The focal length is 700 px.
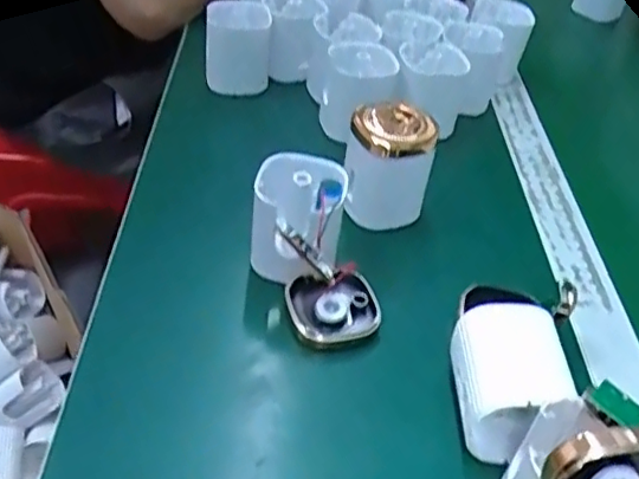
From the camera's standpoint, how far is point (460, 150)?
57.9 centimetres

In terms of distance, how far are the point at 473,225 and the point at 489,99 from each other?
17.1 cm

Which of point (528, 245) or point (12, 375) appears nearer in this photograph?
point (528, 245)

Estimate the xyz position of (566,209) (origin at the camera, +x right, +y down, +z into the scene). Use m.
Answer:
(0.190, -0.023, 0.538)

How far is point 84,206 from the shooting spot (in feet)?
3.295

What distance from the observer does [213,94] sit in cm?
61.1

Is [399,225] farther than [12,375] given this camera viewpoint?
No

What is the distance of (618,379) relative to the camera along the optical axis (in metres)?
0.406

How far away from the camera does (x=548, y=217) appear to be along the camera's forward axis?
524mm

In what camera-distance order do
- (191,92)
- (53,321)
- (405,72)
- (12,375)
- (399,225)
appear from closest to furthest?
(399,225) → (405,72) → (191,92) → (12,375) → (53,321)

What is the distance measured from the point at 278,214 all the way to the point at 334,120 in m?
0.183

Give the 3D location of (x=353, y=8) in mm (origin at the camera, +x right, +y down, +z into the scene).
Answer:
(31, -212, 639)

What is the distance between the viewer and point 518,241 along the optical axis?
1.642ft

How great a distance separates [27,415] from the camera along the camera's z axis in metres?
0.700

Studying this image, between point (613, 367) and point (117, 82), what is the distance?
2.085 ft

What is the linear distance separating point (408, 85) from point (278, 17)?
0.443 feet

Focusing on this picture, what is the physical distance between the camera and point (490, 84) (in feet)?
2.025

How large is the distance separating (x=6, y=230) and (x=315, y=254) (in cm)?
49.2

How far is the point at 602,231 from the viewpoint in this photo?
536 mm

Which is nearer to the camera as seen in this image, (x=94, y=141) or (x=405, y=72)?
(x=405, y=72)

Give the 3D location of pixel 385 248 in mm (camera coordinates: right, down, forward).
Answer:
(47, 7, 497)

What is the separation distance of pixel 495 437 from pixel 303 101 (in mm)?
392

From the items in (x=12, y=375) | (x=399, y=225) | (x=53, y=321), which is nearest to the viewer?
(x=399, y=225)
